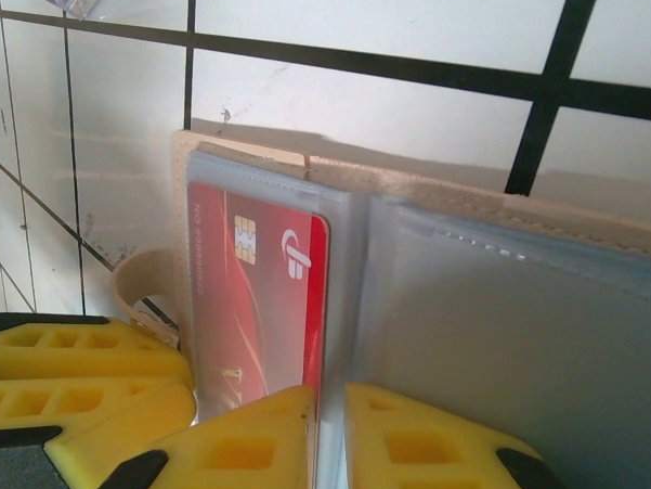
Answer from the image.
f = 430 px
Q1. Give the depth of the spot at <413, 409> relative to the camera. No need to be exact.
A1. roughly 8 centimetres

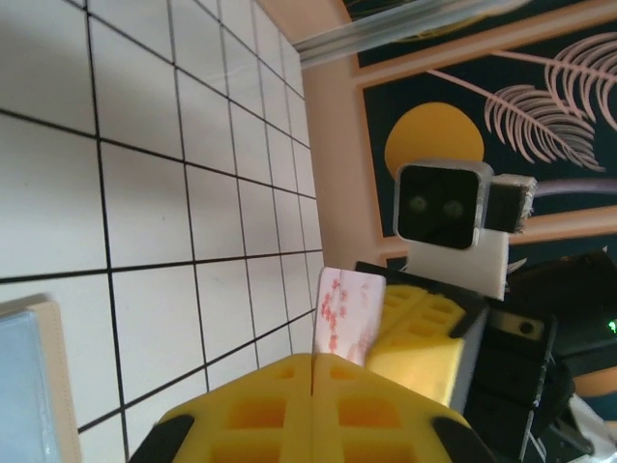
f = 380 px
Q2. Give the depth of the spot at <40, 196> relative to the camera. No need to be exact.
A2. roughly 24 centimetres

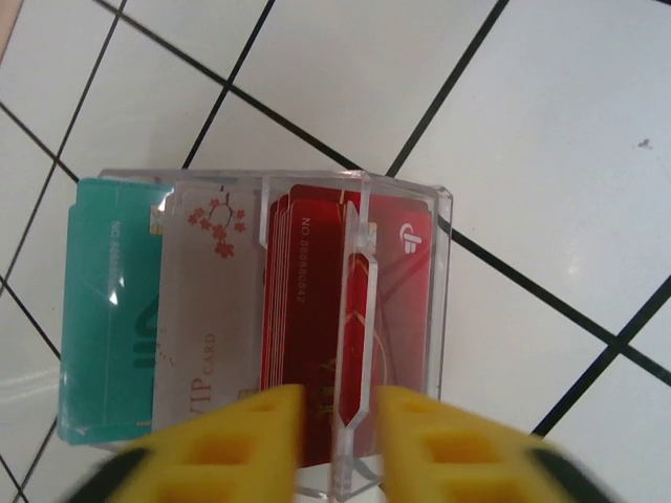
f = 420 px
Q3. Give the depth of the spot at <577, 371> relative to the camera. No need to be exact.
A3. roughly 14 centimetres

